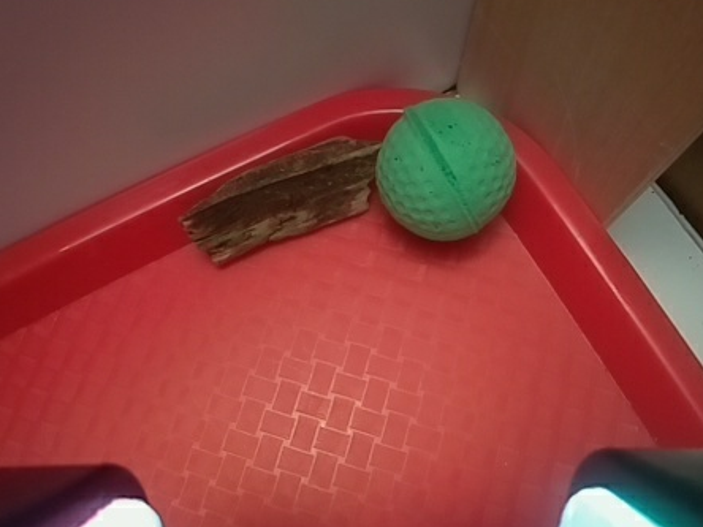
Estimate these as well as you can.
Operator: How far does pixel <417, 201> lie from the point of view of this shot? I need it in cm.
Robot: 14.6
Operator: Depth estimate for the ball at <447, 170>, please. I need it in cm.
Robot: 14.1
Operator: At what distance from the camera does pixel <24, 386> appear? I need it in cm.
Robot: 15.3
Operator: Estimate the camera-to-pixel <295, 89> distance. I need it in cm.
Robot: 16.8
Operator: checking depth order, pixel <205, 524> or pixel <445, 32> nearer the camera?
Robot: pixel <205, 524>
